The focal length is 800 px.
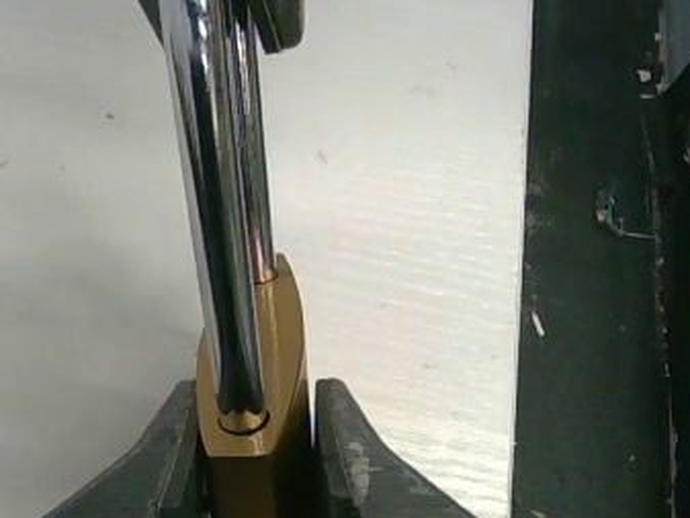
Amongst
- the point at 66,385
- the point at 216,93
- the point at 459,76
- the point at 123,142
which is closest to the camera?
the point at 216,93

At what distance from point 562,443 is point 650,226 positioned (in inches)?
2.72

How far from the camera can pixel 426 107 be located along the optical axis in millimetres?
213

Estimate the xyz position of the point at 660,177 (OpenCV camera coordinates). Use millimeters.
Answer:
(87, -23, 232)

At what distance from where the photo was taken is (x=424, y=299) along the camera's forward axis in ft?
0.62

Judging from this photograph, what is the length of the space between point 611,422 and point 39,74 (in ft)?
0.55

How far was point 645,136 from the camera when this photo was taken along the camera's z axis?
0.24 m

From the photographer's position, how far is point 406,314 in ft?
0.62

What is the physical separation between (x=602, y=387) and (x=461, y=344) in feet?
0.14

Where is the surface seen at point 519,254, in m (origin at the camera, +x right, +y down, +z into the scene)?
(0.042, -0.001, 0.199)

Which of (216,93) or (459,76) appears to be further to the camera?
(459,76)

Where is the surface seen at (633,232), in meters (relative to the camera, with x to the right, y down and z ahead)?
(0.078, -0.007, 0.226)

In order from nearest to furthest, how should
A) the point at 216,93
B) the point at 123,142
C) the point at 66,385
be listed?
the point at 216,93, the point at 66,385, the point at 123,142

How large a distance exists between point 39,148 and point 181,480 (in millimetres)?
124

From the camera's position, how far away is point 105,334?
0.17 m

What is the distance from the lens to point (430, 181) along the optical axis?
20.3 centimetres

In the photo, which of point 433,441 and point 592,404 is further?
point 592,404

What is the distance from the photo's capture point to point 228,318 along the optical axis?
103mm

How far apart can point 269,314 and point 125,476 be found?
31mm

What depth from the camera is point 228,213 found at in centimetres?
9.9

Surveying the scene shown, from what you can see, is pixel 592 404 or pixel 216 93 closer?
pixel 216 93

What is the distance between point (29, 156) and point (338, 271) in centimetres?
8.0

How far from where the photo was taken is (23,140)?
191mm
